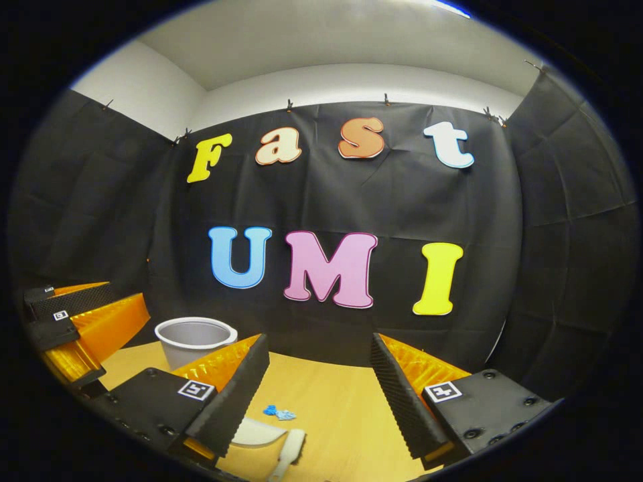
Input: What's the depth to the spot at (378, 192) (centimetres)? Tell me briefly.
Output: The spot at (378, 192) sits 100.3cm from the camera.
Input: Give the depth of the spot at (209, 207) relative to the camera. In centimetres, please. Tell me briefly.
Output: In this image, the depth of the spot at (209, 207) is roughly 142.2cm.
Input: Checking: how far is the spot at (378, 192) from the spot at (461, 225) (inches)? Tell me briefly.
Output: Between the spot at (378, 192) and the spot at (461, 225), the distance is 17.5in.
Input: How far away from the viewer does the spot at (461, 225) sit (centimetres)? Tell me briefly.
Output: The camera is separated from the spot at (461, 225) by 85.7cm.
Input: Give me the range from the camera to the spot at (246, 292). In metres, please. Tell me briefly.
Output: Relative to the camera, the spot at (246, 292) sits at a depth of 1.263m.
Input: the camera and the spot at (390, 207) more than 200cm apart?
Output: No.
